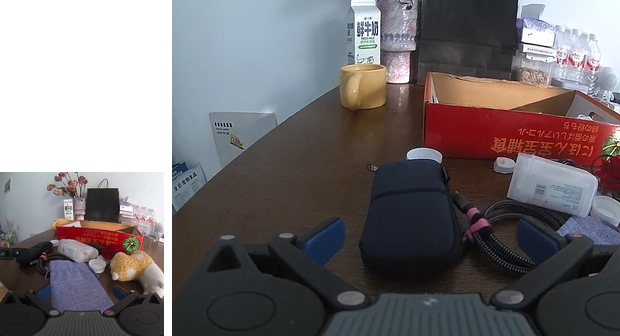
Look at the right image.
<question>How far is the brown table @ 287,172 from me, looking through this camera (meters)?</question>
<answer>0.292 m</answer>
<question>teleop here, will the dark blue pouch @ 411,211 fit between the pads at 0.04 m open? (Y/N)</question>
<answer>N</answer>
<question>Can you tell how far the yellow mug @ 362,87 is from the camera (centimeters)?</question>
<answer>48.6 cm</answer>
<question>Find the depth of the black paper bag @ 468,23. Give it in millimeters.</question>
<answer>653 mm</answer>
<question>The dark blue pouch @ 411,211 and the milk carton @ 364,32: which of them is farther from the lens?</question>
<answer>the milk carton</answer>
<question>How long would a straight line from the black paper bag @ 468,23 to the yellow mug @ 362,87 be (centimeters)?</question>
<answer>35.7 cm</answer>
